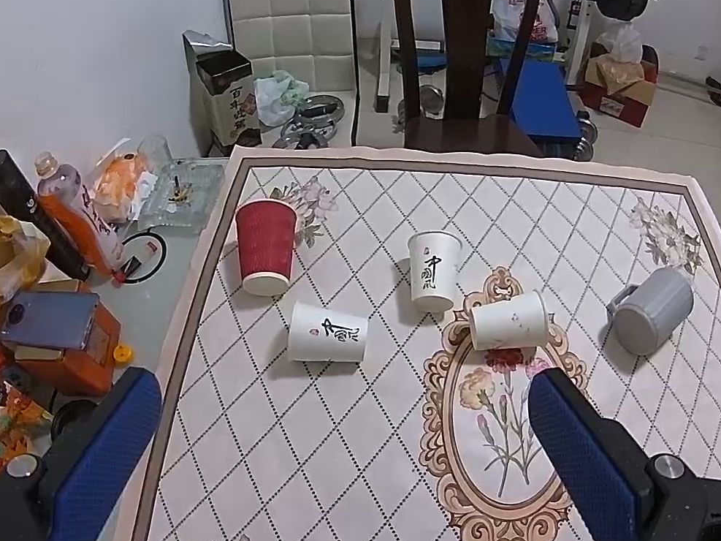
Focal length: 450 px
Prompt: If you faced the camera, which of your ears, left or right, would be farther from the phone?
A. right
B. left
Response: B

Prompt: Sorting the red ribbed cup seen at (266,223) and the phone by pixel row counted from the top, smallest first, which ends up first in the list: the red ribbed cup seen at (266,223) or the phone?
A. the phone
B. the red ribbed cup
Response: B

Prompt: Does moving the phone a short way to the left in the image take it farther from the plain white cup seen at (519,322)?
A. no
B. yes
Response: B

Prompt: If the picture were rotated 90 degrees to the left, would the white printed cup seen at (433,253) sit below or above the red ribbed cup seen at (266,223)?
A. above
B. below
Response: A

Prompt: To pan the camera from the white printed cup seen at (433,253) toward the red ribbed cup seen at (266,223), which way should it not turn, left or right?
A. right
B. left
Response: A

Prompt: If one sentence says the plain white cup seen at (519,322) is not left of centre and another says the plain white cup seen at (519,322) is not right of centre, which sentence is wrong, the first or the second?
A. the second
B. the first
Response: A

